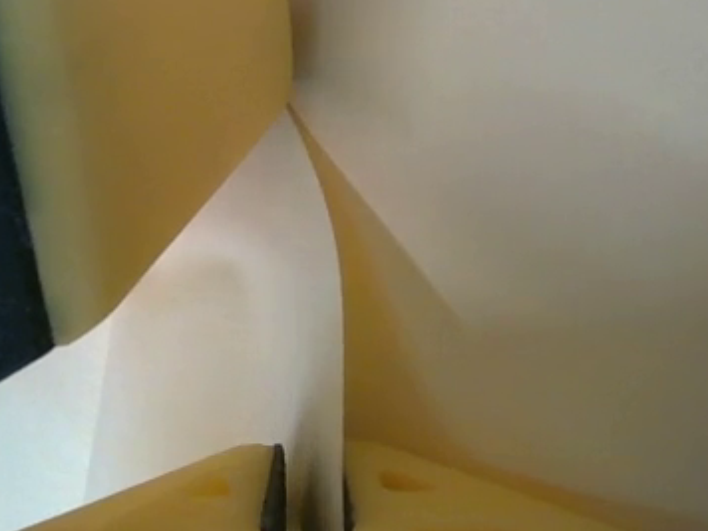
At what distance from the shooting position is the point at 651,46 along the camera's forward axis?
7.3 cm

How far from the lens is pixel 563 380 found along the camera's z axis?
0.083 meters

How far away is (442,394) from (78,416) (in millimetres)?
60

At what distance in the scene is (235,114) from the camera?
0.077 meters

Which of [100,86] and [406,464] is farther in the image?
[406,464]

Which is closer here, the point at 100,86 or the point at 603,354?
the point at 100,86

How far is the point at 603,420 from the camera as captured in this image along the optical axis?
0.082 m

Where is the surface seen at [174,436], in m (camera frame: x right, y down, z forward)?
(-0.025, 0.023, 0.109)

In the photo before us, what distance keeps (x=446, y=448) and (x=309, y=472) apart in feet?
0.052

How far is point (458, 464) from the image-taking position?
9.0 cm

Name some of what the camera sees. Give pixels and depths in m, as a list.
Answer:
- paper (649, 46): 0.073 m

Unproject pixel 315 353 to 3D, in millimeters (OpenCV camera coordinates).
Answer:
(-5, 10, 96)

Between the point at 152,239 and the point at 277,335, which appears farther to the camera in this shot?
the point at 277,335

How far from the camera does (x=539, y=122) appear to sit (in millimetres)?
79

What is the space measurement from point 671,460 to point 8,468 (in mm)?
101

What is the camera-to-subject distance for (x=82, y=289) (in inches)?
2.45

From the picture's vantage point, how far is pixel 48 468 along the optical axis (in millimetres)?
123
